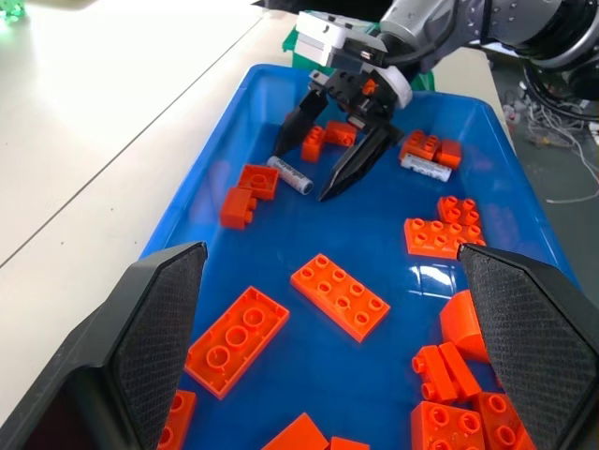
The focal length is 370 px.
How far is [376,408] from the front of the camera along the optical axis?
0.20m

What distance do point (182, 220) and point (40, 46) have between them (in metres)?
0.42

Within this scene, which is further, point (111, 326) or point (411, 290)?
point (411, 290)

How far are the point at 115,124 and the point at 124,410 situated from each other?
365 millimetres

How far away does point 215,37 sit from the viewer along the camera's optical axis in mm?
543

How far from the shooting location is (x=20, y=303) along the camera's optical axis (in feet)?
0.74

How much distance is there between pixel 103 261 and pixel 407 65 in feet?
0.87

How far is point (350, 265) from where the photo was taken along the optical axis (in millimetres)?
263

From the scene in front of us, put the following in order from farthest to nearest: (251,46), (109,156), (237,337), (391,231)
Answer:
(251,46), (109,156), (391,231), (237,337)

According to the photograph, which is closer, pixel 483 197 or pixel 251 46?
pixel 483 197

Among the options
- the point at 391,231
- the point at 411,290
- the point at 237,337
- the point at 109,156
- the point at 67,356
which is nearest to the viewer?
the point at 67,356

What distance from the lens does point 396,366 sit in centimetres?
21.5

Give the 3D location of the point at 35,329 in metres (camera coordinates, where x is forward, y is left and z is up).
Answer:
(0.215, 0.156, -0.060)

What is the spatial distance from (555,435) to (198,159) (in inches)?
9.10

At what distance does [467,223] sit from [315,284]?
0.460 feet

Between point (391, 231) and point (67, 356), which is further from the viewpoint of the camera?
point (391, 231)

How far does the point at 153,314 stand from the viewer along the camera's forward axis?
0.227 ft

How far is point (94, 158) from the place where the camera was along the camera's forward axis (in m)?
0.33

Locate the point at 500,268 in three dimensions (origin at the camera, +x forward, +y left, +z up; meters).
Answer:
(0.084, -0.046, -0.009)

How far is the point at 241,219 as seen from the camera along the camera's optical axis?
0.884ft

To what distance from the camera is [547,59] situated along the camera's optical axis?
0.30 meters

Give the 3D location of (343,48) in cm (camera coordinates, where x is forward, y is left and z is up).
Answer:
(24.3, -2.9, 11.9)

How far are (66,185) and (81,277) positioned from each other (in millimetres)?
100
